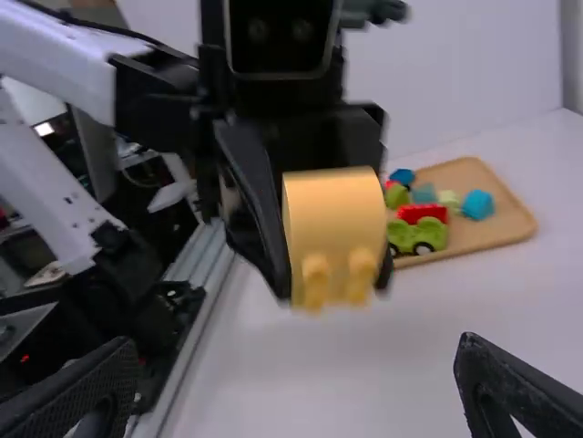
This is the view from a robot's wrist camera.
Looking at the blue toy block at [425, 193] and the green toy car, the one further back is the blue toy block.
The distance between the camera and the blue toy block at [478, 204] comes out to twenty inches.
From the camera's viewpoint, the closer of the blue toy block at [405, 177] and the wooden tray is the wooden tray.
